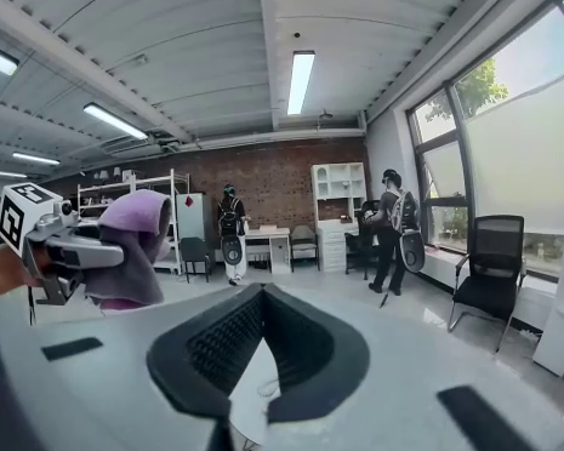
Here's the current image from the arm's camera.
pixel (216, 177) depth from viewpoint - 371.0 centimetres.
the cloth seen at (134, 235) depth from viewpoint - 17.5 centimetres.
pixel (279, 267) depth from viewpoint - 338.6 centimetres.
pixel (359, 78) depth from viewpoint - 205.0 centimetres.
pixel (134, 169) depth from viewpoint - 363.1 centimetres.
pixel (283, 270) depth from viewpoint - 338.0 centimetres.
